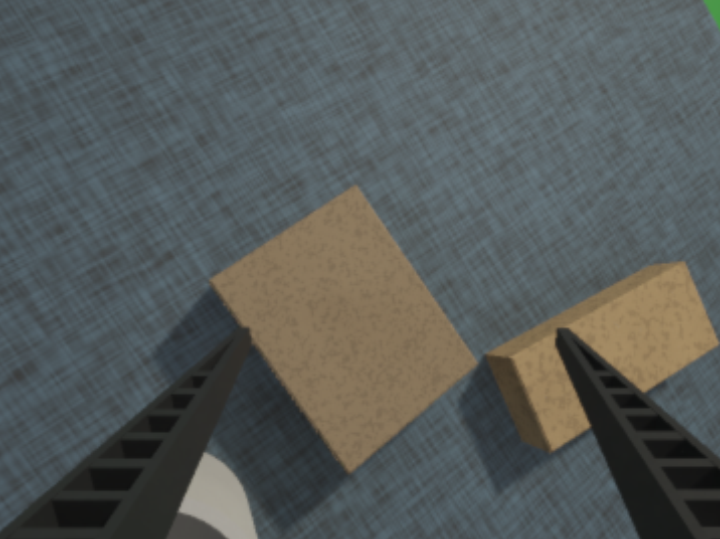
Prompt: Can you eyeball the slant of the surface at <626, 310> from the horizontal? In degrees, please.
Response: About 1 degree

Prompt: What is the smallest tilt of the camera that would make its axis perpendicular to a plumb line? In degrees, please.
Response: About 76 degrees

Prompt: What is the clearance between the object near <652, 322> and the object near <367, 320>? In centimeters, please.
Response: About 1.5 cm

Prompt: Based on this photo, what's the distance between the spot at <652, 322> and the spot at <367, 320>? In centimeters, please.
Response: About 11.7 cm

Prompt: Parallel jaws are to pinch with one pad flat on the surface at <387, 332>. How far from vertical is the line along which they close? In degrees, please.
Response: About 0 degrees

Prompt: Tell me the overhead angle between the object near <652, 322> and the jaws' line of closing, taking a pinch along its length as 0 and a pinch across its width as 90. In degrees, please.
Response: About 25 degrees

